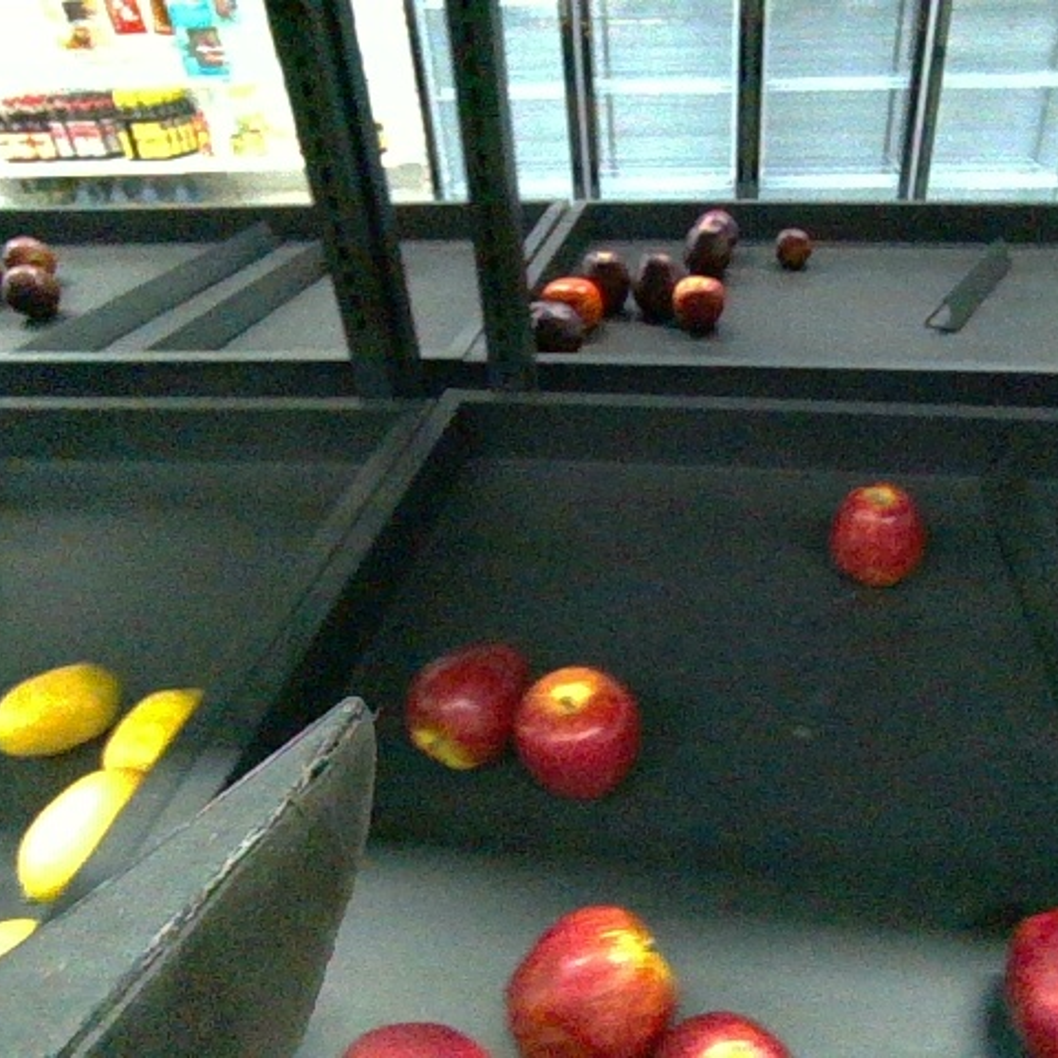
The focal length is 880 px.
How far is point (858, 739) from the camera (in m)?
0.629
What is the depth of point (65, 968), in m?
0.062
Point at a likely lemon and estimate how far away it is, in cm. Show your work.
Position in the image: (56, 710)
Edges: (39, 674), (67, 749)
Apparent span = √((67 - 39)² + (749 - 674)²) = 80 px
Real span ≈ 5.9 cm
Distance = focal length × real span / apparent span = 880 × 5.9 / 80 = 64.9 cm
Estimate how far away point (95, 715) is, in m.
0.642
